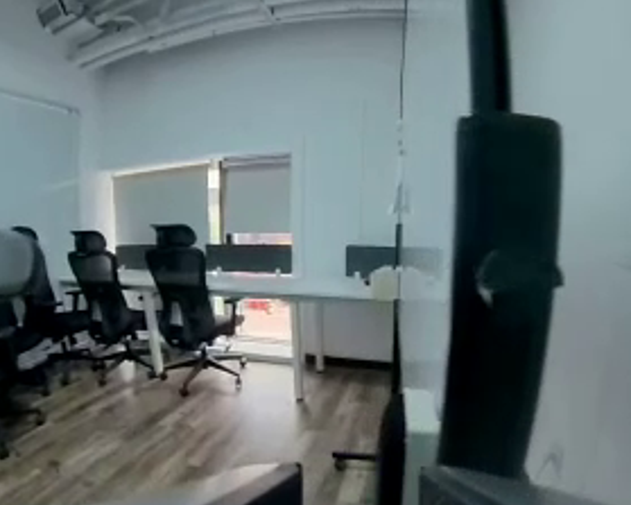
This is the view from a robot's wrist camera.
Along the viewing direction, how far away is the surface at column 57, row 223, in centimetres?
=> 284.1 centimetres.
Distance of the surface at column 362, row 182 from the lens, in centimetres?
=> 252.2 centimetres.
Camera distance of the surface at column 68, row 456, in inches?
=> 58.3 inches.
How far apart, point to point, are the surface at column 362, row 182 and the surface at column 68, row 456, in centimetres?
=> 256.9 centimetres.
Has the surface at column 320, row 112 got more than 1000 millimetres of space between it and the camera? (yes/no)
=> Yes.
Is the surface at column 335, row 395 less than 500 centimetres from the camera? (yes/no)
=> Yes.
